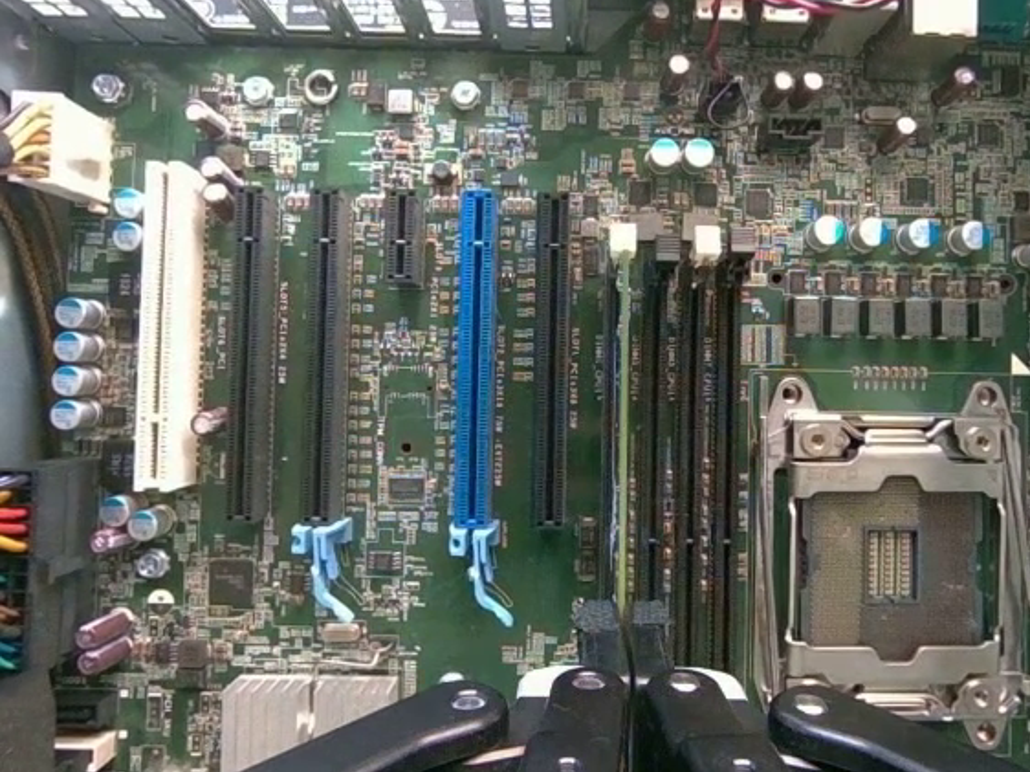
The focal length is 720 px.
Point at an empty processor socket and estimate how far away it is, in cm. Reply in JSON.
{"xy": [897, 549], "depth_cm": 20.3}
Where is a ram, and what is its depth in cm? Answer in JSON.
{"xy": [622, 437], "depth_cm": 20.0}
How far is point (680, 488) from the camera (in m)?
0.20
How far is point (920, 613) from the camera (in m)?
0.20
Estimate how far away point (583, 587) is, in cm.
20.3
